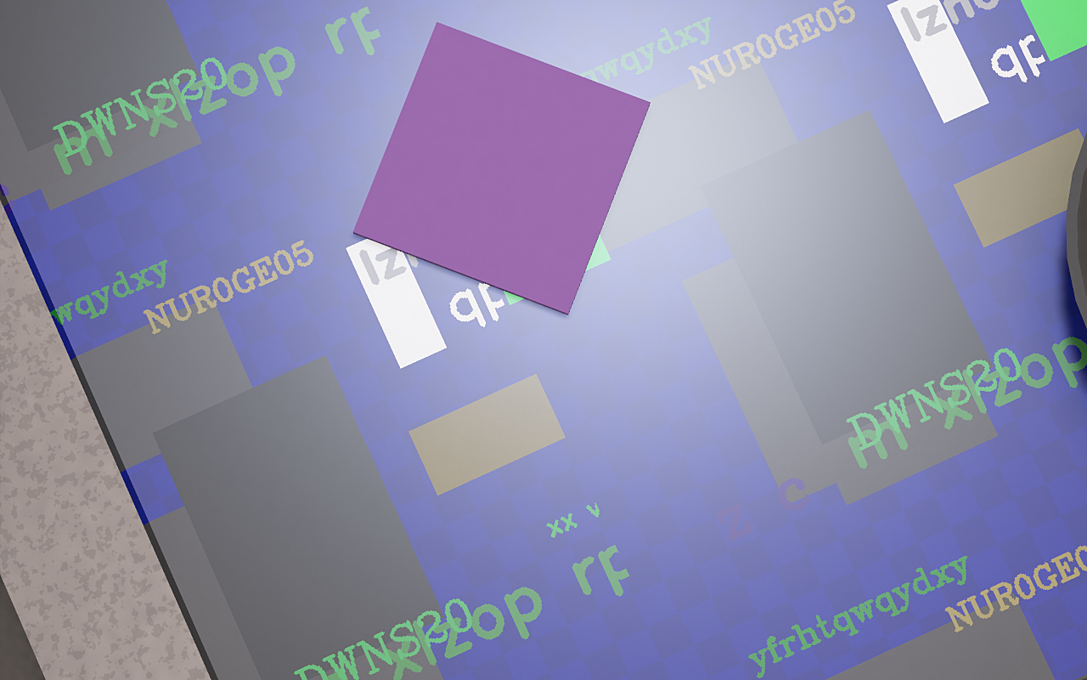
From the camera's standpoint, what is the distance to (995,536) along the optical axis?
0.911m

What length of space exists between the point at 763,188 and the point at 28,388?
0.852 m

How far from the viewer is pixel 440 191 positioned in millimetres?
922

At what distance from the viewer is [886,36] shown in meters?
0.932

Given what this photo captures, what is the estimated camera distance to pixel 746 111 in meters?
0.928

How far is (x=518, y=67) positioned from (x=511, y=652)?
0.164 m

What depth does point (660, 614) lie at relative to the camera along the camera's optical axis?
90.7cm

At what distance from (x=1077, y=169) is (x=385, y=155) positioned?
19.1 centimetres

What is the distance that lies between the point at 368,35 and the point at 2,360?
0.818 metres

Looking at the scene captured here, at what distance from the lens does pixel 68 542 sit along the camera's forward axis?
1.696 metres

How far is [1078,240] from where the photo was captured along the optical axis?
0.890 m

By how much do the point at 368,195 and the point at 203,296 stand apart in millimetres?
54

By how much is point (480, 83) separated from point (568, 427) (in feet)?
0.329

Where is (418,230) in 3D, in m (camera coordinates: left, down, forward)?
(0.035, -0.030, 0.921)

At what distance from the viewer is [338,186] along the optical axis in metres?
0.925

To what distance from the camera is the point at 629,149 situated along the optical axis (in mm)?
924

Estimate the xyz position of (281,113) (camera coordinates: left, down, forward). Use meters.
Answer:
(0.074, -0.064, 0.928)

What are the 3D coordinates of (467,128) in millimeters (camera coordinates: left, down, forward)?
(21, -59, 925)
